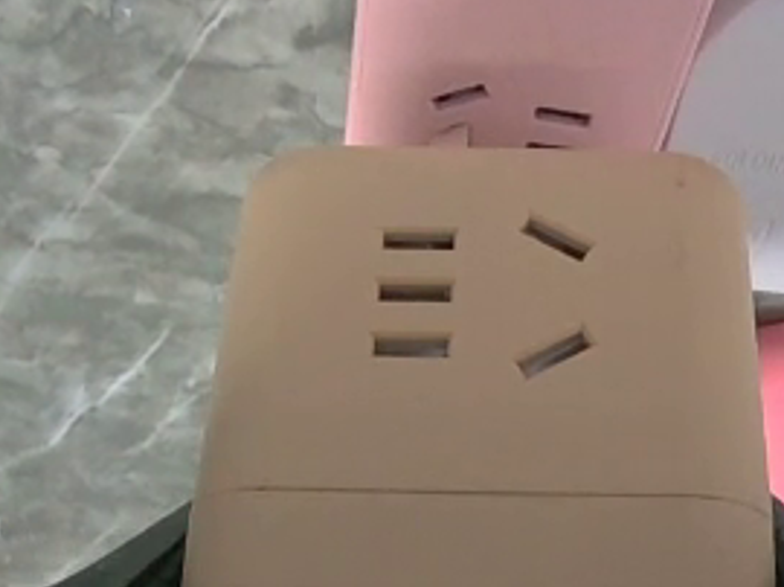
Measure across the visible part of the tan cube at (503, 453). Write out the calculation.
Physical span ≈ 5.4 cm
Edges: (204, 453), (762, 453)
Span in the image = 762 - 204 = 558 px
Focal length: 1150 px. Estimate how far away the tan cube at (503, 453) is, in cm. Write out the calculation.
Depth = focal length · physical span / span in the image = 1150 · 5.4 / 558 = 11.1 cm
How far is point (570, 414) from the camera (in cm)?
11.0
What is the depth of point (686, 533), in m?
0.105
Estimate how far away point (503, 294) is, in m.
0.116
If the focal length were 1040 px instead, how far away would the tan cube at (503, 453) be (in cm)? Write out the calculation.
Depth = focal length · physical span / span in the image = 1040 · 5.4 / 558 = 10.1 cm
